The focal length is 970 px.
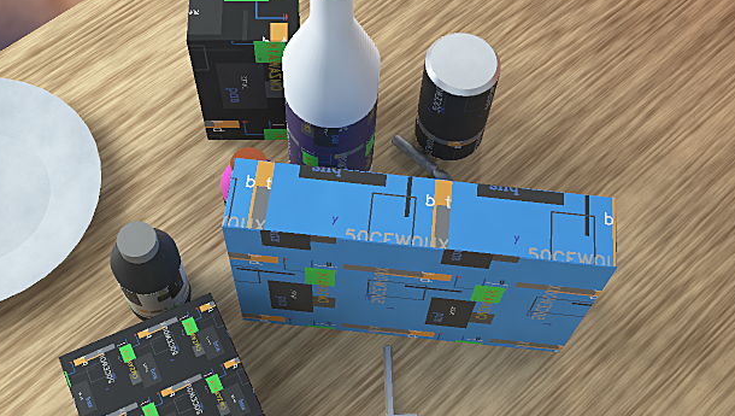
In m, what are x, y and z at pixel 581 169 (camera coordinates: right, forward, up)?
(0.206, 0.932, 0.037)

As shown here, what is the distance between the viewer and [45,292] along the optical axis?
0.858 m

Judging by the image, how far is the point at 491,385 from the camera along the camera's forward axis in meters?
0.835

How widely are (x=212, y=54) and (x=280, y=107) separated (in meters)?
0.097

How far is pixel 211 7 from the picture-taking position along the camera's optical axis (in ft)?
2.635

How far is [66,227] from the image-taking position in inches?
34.21

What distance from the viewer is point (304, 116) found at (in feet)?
2.508

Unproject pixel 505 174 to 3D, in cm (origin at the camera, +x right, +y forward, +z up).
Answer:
(13.2, 92.7, 3.2)

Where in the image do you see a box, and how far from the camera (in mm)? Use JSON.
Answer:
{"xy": [241, 54], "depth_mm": 808}

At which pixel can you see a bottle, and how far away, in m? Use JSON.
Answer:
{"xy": [148, 270], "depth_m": 0.767}

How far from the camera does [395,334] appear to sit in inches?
33.38

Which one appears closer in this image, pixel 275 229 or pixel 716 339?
pixel 275 229

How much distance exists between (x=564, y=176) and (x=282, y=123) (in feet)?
0.896

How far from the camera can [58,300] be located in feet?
2.806

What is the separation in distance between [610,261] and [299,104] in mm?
263

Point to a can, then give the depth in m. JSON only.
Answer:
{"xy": [456, 95], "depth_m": 0.826}

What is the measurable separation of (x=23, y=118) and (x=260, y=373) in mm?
334

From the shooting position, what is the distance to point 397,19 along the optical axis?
100.3 centimetres
